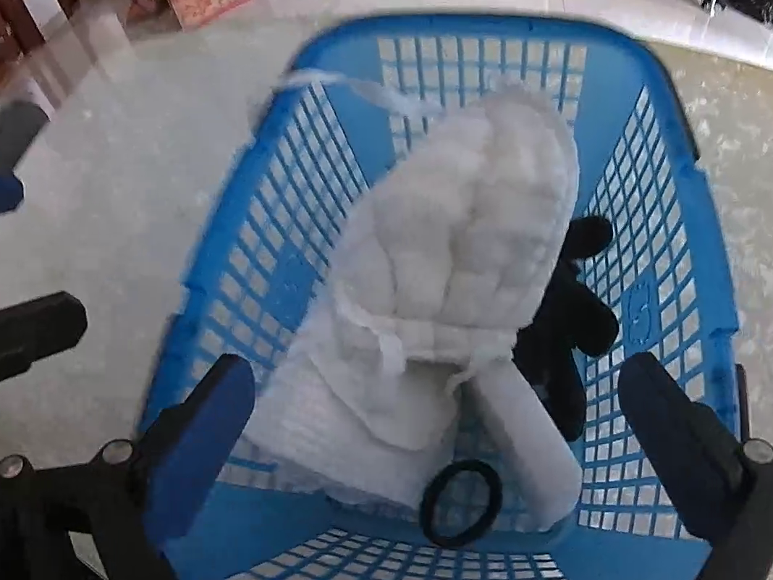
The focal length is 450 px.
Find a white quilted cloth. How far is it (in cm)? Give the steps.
Position in the image: (444, 254)
Opposite edges: (336, 247), (515, 334)
Apparent size = sqrt((515 - 336)^2 + (334 - 247)^2) = 199 px
Physical size ≈ 8.2 cm
Distance = focal length * physical size / apparent size = 450 * 8.2 / 199 = 18.5 cm
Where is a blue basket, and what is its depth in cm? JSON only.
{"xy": [308, 548], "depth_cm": 15.4}
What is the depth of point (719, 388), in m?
0.11
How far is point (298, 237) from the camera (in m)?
0.19
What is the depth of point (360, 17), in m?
0.21
